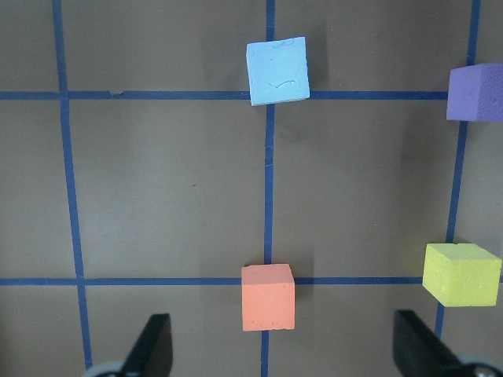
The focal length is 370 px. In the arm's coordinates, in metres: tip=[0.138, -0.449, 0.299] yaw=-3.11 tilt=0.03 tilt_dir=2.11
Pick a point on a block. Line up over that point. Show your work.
Block: at (277, 63)
Spot straight below the gripper: (259, 202)
Error right in the picture ~ 0.019 m
Error up in the picture ~ 0.153 m
Picture right, in the arm's axes = (cos(yaw), sin(yaw)) = (cos(-3.11), sin(-3.11)) = (-1.000, -0.032)
Picture up, in the arm's axes = (-sin(yaw), cos(yaw)) = (0.032, -1.000)
Move = error right * picture right + error up * picture up = 0.019 * (-1.000, -0.032) + 0.153 * (0.032, -1.000) = (-0.014, -0.154) m
Target = tip + move = (0.138, -0.449) + (-0.014, -0.154) = (0.124, -0.603) m
Length of the move = sqrt((-0.014)**2 + (-0.154)**2) = 0.155 m
Lined up before the move (within 0.02 m)? 0.155 >= 0.02, so no
